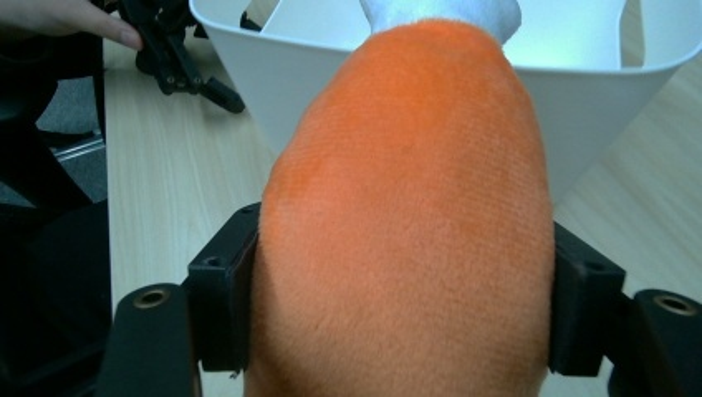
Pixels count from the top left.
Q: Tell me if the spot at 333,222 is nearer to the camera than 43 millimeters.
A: nope
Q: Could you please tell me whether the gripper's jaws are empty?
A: No, the jaws are holding something between them.
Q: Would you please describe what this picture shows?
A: A black gripper holds a fuzzy orange object with a pale end in front of a white container on a light wood-grain table, with part of a person's hand near a black device at the upper left.
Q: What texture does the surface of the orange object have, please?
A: Soft and fuzzy, like plush fabric
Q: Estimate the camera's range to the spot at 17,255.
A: around 366 millimeters
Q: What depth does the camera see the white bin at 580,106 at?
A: around 164 millimeters
